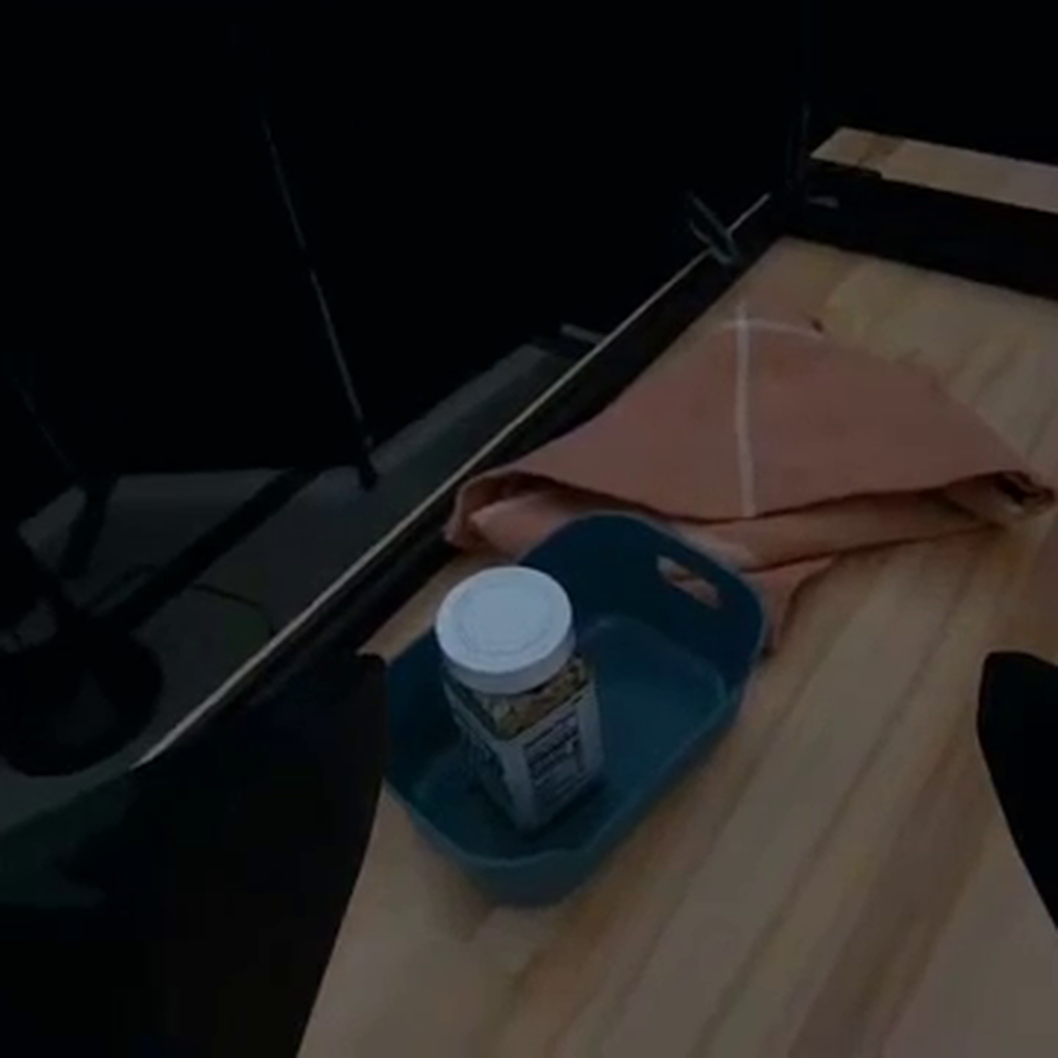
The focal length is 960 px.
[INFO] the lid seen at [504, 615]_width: 44mm.
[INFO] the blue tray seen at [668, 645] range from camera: 429mm.
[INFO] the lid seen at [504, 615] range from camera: 314mm.
